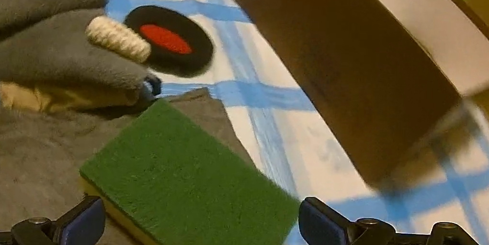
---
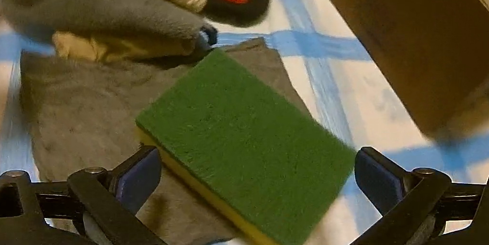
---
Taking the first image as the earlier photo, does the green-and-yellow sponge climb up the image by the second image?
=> yes
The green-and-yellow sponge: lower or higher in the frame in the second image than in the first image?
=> higher
